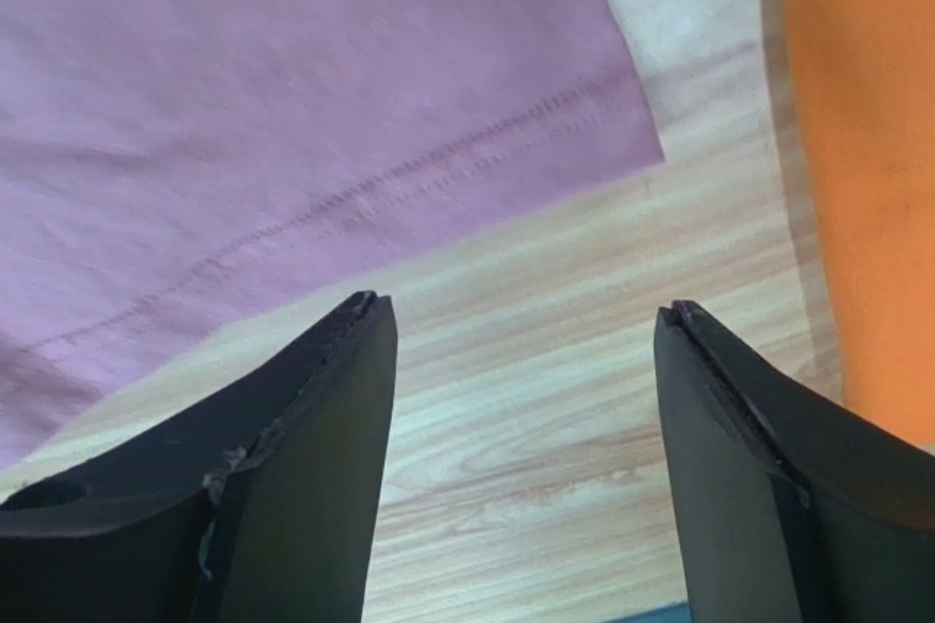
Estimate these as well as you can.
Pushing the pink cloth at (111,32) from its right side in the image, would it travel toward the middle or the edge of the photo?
the edge
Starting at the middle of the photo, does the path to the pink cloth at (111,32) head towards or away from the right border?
away from
